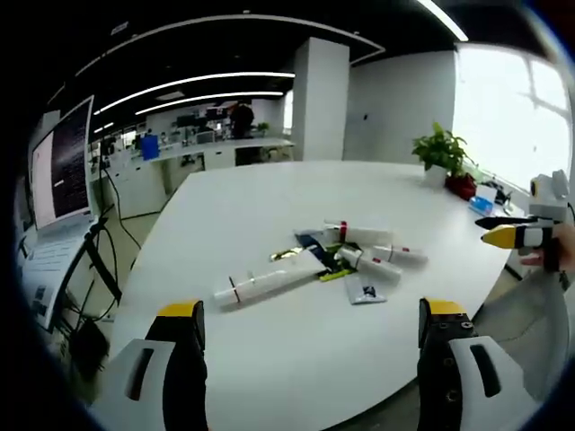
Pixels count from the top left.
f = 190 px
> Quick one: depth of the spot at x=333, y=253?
approx. 36.6 centimetres
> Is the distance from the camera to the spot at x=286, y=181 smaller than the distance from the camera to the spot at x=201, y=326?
no
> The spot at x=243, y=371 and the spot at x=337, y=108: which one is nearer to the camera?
the spot at x=243, y=371
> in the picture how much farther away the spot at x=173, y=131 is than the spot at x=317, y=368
approx. 381.1 centimetres
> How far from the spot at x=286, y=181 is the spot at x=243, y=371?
approx. 70.7 centimetres
